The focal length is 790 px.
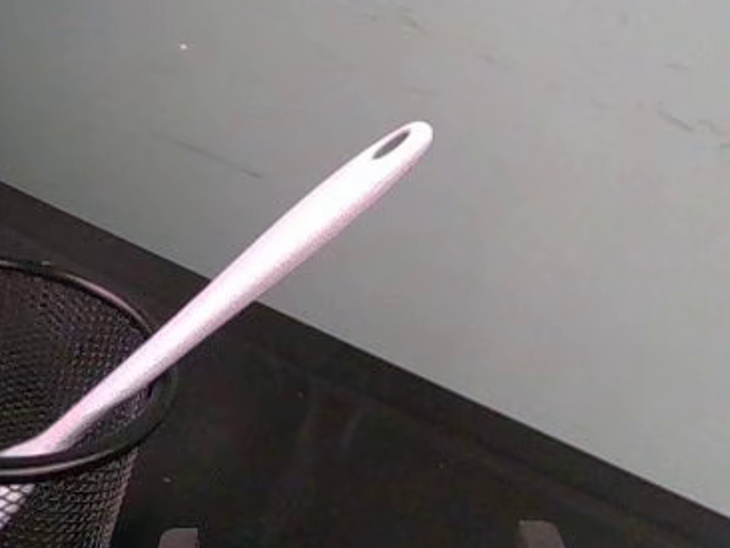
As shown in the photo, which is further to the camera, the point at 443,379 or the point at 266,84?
the point at 443,379

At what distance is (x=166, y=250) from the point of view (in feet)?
2.65

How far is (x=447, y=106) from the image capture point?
688mm

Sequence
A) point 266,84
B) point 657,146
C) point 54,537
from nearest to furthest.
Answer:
point 54,537, point 657,146, point 266,84

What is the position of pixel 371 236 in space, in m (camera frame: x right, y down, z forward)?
(0.006, -0.036, 0.748)

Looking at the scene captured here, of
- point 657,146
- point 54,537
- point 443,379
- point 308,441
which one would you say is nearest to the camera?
point 54,537

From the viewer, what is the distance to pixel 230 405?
1.197 feet

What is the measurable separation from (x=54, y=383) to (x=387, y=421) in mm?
194

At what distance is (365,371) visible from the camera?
1.395 feet

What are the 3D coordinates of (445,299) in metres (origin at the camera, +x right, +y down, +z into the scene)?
(0.075, 0.024, 0.756)

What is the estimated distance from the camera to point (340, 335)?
793 millimetres

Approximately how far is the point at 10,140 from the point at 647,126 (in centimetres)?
62.3

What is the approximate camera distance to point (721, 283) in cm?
69.1

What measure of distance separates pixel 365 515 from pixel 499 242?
426mm

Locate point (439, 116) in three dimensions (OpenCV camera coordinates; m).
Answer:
(0.064, -0.138, 0.692)

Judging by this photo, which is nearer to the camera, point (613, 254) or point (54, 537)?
point (54, 537)

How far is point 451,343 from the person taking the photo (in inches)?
30.40

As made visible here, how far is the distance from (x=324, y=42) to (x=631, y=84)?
259 mm

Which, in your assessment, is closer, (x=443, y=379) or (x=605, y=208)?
(x=605, y=208)

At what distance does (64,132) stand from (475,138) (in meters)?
0.42

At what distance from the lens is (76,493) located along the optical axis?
0.18 m

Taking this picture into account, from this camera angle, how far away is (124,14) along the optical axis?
2.373 feet

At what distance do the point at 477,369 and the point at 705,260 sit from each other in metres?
0.23
